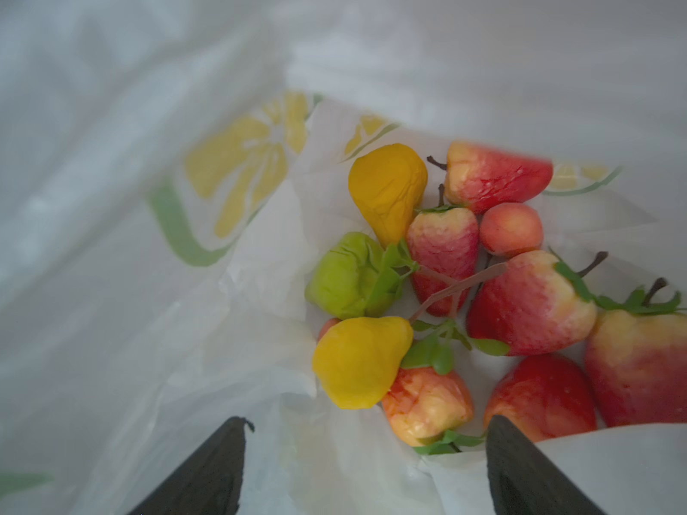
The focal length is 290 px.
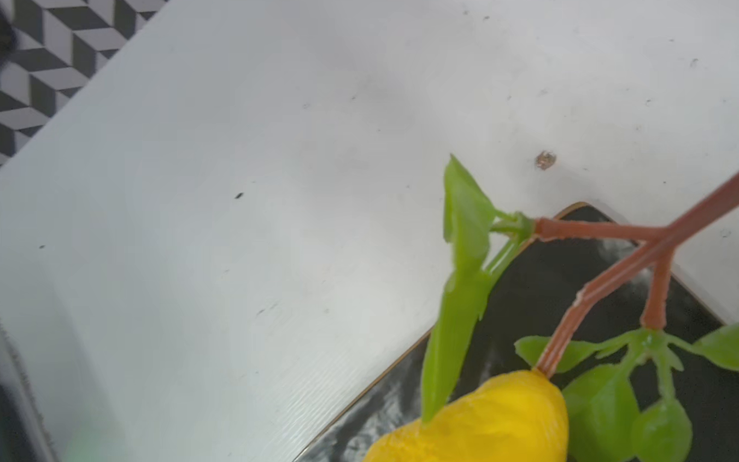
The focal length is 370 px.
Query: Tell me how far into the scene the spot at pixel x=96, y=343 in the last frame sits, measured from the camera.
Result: 25.9 cm.
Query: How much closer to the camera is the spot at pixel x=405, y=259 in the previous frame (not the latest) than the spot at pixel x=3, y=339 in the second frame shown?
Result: 7.5 cm.
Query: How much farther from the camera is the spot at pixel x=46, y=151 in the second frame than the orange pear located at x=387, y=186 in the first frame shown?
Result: 12.4 cm.
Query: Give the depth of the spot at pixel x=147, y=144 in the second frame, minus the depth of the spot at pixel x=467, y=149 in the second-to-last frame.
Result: 9.5 cm.
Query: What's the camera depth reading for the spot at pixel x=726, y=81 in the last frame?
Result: 17.7 cm.
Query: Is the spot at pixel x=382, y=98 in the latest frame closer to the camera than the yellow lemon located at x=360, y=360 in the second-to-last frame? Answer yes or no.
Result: No.
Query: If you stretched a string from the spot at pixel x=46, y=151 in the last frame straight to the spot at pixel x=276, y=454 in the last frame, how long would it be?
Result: 29.8 cm.
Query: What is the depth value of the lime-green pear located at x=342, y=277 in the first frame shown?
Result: 20.8 cm.
